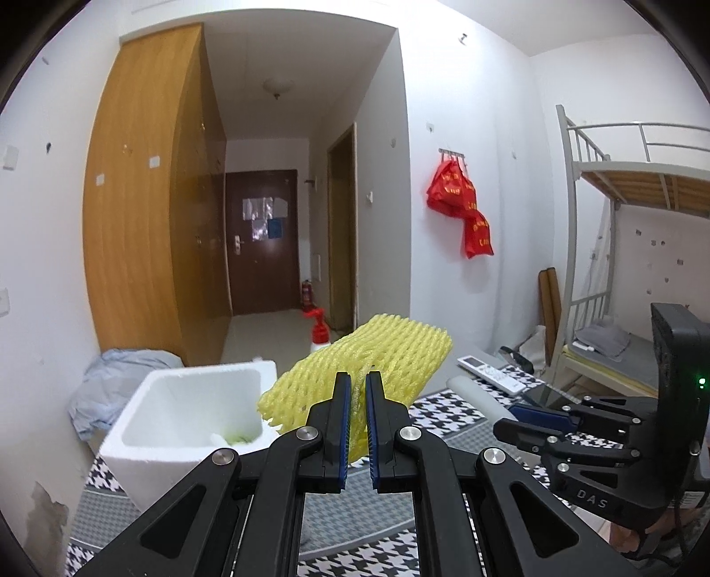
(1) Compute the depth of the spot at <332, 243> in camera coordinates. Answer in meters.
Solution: 2.84
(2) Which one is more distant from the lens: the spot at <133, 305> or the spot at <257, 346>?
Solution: spot at <257, 346>
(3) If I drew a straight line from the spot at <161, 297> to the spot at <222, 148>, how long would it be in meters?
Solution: 2.63
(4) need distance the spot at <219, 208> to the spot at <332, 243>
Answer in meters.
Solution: 1.57
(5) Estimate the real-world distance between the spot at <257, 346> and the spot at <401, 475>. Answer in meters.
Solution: 2.79
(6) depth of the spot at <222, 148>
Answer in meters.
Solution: 2.72
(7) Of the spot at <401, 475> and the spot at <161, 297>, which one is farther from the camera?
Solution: spot at <161, 297>
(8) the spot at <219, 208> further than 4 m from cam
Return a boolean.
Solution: False
